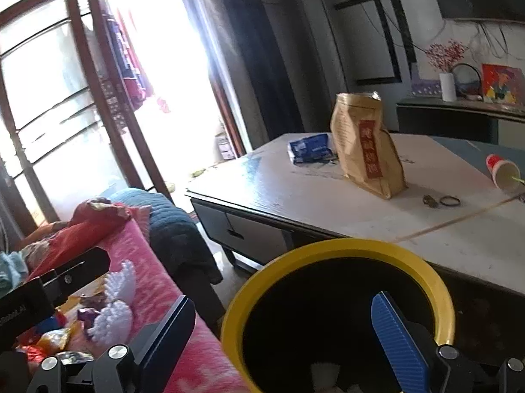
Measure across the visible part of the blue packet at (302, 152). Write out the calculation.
Real size ~ 15.1 cm
Edges: (289, 156), (328, 146)
Apparent size = sqrt((328 - 289)**2 + (156 - 146)**2) = 40 px
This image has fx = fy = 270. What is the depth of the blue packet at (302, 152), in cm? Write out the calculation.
Depth = focal length * real size / apparent size = 270 * 15.1 / 40 = 101.9 cm
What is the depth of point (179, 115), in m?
2.310
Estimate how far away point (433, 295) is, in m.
0.263
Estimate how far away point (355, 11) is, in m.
1.519
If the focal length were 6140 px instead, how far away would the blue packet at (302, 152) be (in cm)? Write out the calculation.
Depth = focal length * real size / apparent size = 6140 * 15.1 / 40 = 2317.8 cm
